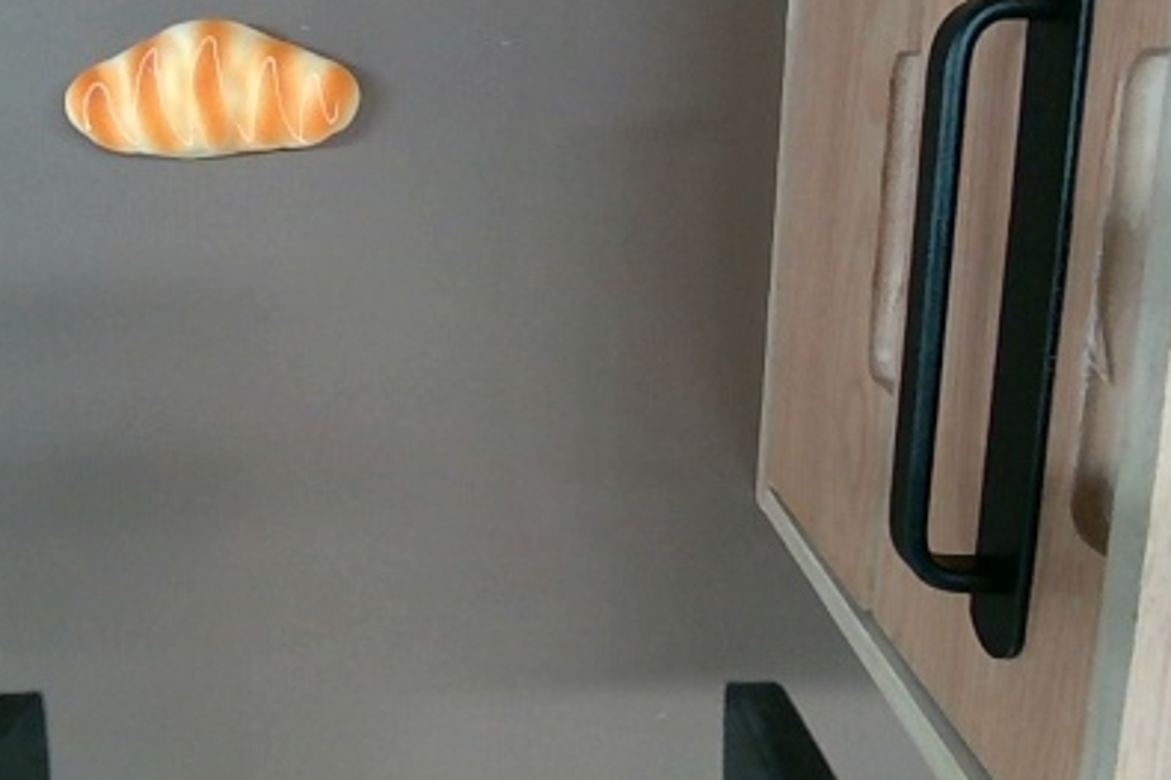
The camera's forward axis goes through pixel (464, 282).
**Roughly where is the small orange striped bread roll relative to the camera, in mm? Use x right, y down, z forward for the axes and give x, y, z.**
(-121, -89, 527)

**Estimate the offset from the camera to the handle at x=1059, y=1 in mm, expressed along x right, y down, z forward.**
(154, -73, 297)

